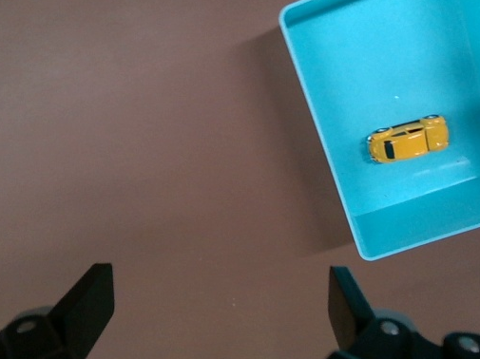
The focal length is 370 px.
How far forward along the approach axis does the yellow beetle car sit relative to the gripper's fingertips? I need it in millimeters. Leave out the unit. 317
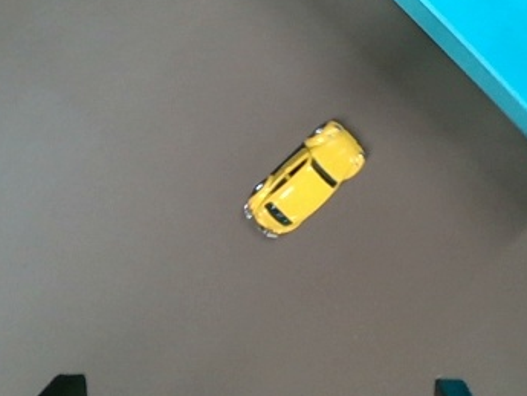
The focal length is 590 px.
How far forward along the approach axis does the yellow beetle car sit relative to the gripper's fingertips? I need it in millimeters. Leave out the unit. 315
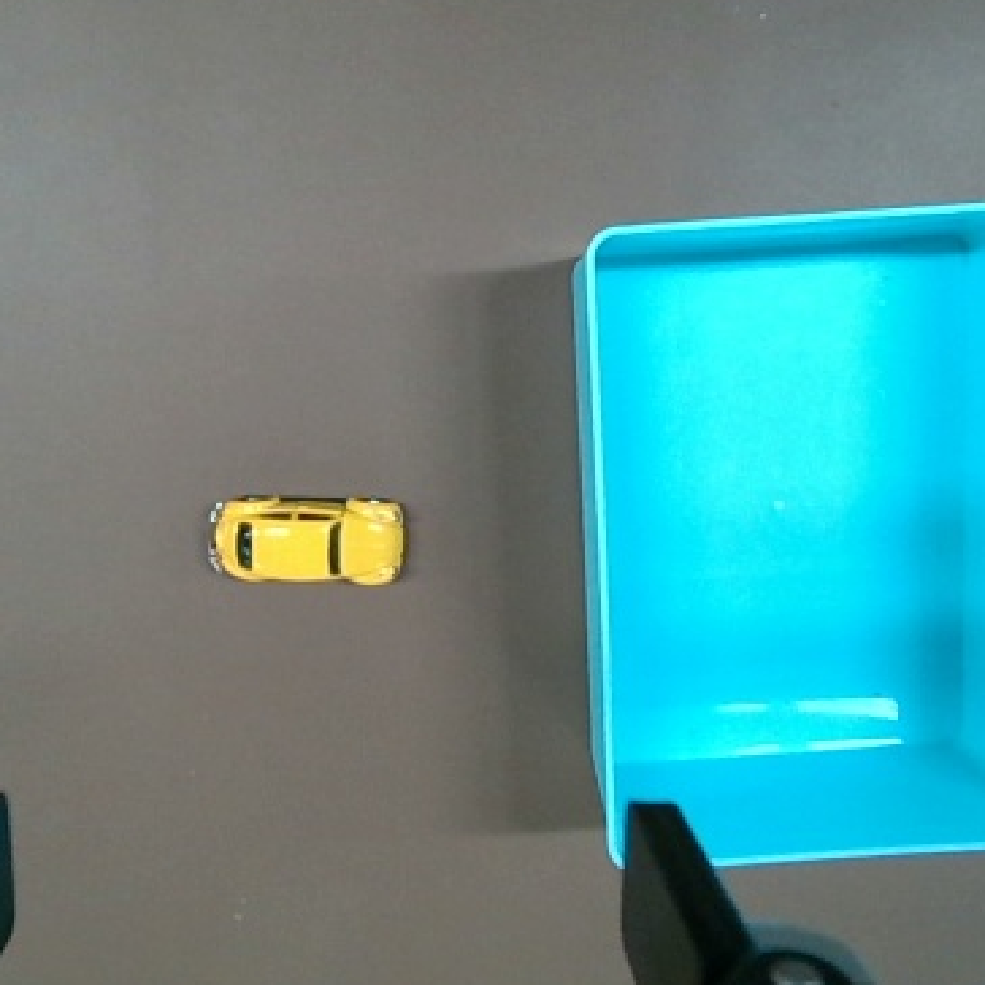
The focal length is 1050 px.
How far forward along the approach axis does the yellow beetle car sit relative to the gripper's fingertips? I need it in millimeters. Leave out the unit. 403
